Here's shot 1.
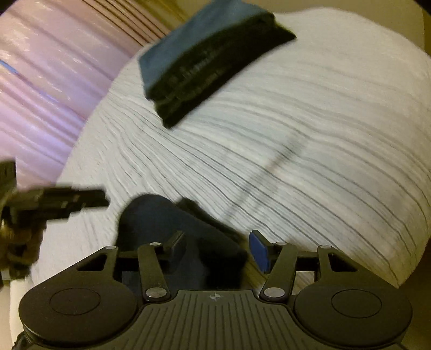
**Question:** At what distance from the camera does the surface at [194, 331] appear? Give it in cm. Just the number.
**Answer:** 4.1

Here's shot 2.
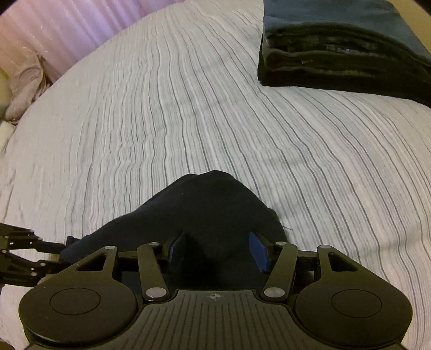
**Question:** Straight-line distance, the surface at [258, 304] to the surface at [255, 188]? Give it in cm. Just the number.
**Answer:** 15.5

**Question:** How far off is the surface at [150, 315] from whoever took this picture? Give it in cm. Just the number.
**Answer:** 4.7

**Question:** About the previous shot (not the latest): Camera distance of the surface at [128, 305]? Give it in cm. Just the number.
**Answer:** 4.8

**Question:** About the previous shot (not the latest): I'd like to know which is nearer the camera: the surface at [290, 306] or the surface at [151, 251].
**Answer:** surface at [290, 306]

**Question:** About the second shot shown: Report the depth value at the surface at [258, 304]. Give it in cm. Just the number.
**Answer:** 5.2

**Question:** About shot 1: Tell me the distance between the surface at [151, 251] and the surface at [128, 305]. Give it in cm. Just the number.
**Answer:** 4.2

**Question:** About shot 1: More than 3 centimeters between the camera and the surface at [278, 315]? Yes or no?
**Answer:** Yes

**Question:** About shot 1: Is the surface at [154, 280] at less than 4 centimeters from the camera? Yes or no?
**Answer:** No

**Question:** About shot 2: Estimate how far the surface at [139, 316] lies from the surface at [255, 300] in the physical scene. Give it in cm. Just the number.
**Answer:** 3.6

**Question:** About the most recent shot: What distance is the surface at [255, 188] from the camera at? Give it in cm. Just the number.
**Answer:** 20.0

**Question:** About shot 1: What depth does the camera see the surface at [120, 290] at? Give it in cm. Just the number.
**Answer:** 5.4

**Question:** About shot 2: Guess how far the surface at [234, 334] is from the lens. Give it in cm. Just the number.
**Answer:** 4.2

